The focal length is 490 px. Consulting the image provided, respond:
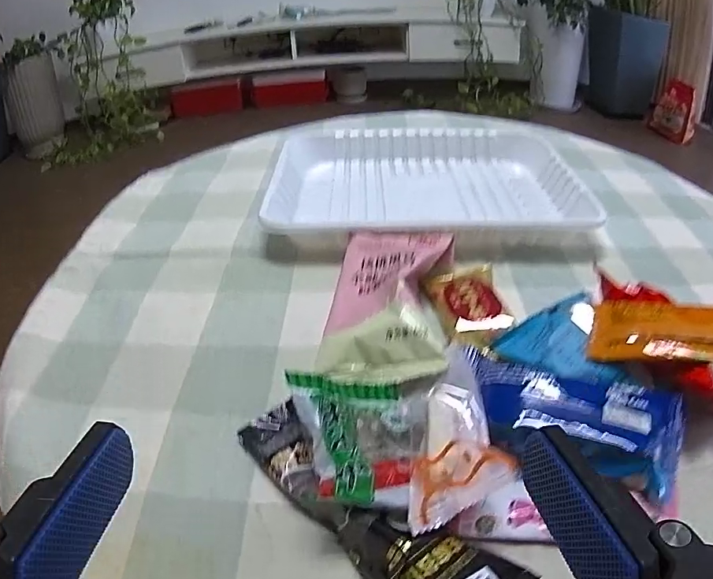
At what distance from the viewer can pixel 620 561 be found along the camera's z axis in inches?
2.55

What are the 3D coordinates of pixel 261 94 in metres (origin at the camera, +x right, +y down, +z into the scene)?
(-0.425, -0.895, 2.087)

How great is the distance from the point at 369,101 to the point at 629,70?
50.59 inches

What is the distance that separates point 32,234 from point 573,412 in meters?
1.676

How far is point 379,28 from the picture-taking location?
2040mm

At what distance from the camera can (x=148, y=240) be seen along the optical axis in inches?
15.67

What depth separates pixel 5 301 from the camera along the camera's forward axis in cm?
110.4

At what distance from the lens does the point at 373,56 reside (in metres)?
1.969

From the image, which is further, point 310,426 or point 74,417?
point 74,417

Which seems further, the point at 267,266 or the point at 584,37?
the point at 584,37

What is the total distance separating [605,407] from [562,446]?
129 mm

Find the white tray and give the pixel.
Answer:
(436, 221)

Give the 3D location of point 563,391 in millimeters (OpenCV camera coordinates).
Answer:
(99, 48, 215)

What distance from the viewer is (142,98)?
74.51 inches

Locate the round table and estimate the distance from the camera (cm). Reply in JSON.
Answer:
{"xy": [184, 276], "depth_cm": 35.4}

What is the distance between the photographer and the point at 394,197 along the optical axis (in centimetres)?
44.3

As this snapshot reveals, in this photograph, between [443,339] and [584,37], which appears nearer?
[443,339]

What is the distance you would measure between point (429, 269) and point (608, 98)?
227.7 centimetres

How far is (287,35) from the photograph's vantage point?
80.57 inches
